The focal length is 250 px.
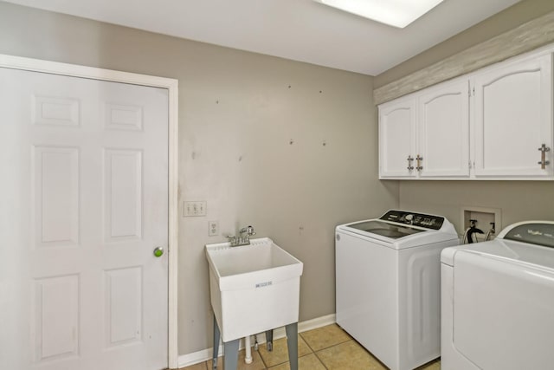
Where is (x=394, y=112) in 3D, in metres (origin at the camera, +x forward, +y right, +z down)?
(2.27, 1.06, -0.66)

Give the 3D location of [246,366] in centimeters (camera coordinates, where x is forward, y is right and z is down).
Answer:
(178, -22, 129)

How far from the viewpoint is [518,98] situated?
144 cm

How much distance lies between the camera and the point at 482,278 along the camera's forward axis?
1247 millimetres

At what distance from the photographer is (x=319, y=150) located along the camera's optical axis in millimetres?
2250

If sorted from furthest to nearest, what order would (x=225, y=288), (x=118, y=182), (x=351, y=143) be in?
(x=351, y=143)
(x=118, y=182)
(x=225, y=288)

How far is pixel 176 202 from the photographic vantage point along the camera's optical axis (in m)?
1.76

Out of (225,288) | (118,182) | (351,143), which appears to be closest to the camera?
(225,288)

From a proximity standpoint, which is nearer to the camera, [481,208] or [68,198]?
[68,198]

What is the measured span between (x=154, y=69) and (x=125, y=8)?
1.15ft

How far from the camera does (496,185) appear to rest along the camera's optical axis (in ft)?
5.80

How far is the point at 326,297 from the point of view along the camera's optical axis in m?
2.29

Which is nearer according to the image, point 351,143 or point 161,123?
point 161,123

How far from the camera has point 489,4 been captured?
147cm

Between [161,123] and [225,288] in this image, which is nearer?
[225,288]

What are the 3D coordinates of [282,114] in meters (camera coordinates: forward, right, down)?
(2.10, 0.05, -0.59)

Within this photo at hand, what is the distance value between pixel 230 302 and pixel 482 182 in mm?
1953

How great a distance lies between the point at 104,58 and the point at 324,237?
2104 mm

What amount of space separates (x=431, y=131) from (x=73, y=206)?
8.33ft

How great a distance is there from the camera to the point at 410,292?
5.53 ft

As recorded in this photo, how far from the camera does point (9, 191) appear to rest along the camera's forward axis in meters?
1.43

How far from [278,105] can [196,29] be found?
78cm

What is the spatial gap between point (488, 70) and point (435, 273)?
4.50 feet
